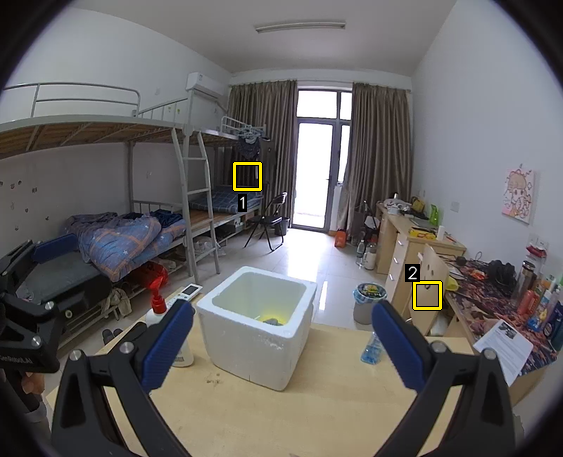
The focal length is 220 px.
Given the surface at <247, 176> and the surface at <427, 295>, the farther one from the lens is the surface at <247, 176>.
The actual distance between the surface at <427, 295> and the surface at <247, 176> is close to 3.5 m.
